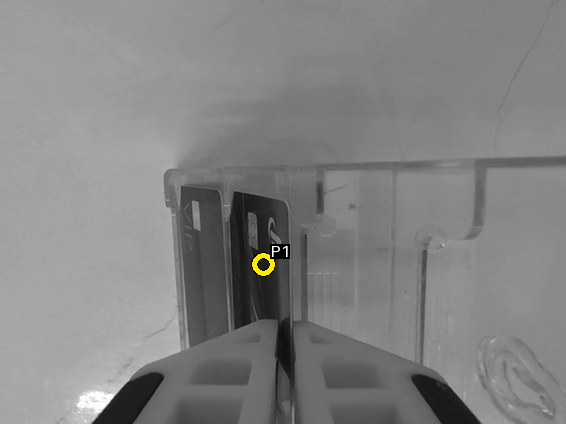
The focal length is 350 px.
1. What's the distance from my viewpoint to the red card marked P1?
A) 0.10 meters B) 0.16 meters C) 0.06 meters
A)
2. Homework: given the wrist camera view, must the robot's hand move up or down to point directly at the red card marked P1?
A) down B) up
B)
